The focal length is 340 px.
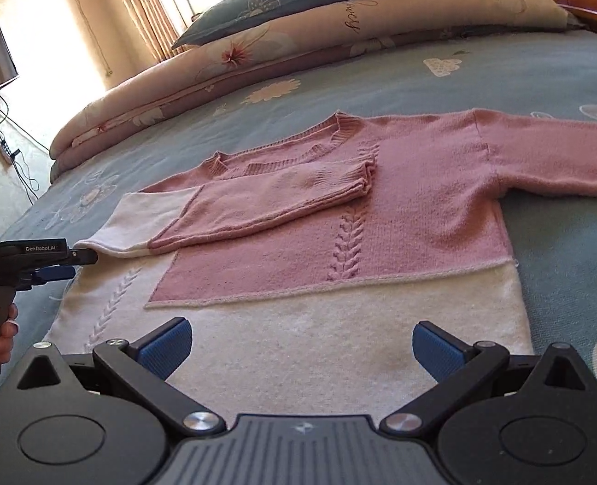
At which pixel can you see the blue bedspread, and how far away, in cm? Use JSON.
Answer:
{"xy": [592, 272], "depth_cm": 15.0}

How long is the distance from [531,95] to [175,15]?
264.6 centimetres

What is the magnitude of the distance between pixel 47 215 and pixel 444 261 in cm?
91.5

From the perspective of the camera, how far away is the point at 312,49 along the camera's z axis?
790 millimetres

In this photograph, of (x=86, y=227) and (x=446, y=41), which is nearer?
(x=86, y=227)

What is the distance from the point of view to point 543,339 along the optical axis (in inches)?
5.52

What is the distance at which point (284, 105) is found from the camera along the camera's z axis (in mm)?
604

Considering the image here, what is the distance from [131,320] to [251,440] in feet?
0.849

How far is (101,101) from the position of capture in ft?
3.393

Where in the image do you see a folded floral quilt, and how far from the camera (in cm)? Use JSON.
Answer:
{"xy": [270, 65], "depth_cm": 84.3}

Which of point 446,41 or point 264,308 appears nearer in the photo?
point 264,308

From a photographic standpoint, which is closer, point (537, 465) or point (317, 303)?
point (537, 465)

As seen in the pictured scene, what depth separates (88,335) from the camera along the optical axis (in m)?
0.274

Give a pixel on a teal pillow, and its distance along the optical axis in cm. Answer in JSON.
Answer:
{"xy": [288, 0], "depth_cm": 77.1}

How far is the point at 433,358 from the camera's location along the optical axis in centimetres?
10.8

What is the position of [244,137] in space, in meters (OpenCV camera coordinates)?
(-0.090, -0.174, 0.549)

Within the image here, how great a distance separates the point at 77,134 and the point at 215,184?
3.688ft

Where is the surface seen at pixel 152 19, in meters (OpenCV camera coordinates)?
(-1.130, -1.709, 2.055)

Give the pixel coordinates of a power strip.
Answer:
(5, 148)

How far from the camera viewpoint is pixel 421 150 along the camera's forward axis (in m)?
0.308

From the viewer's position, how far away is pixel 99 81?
206.8 cm
